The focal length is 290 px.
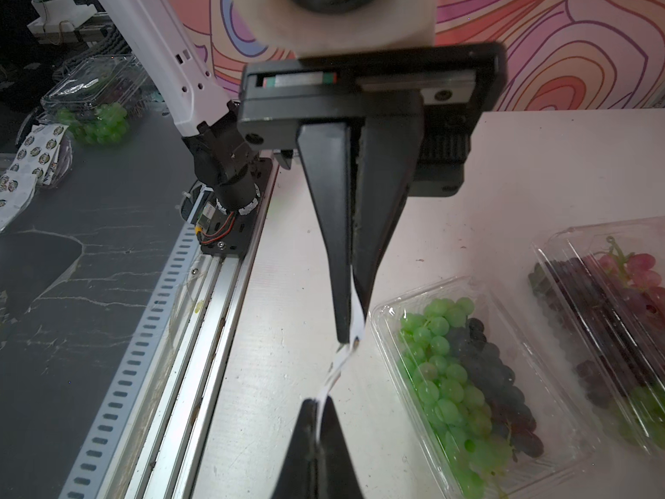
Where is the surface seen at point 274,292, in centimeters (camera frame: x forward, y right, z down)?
(39.4, -8.1, 5.4)

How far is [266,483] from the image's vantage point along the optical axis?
0.284 meters

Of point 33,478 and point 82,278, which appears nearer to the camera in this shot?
point 33,478

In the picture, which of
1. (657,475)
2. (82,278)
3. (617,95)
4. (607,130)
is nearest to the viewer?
(657,475)

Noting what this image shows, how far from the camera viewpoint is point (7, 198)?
1.578ft

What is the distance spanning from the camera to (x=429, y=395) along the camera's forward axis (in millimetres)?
271

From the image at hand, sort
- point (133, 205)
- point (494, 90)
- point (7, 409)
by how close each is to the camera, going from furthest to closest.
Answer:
point (133, 205) → point (7, 409) → point (494, 90)

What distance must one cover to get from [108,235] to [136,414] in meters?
0.282

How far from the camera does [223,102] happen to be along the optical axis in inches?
13.94

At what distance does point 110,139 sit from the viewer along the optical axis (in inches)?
22.64

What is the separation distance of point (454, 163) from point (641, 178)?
53.1 centimetres

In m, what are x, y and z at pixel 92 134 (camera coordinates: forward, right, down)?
(0.564, -0.485, -0.218)

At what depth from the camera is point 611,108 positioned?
628 millimetres

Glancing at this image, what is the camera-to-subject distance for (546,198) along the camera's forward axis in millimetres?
459

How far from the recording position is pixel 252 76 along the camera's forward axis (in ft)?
0.404

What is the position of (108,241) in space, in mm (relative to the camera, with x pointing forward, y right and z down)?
(452, -361, -13)

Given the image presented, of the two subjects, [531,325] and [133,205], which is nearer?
[531,325]

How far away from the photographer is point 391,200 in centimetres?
11.3

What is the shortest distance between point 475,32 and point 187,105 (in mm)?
533

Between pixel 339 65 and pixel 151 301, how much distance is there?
0.397 meters

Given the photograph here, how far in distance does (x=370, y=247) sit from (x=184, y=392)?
324 millimetres

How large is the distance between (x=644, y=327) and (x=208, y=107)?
0.502 metres
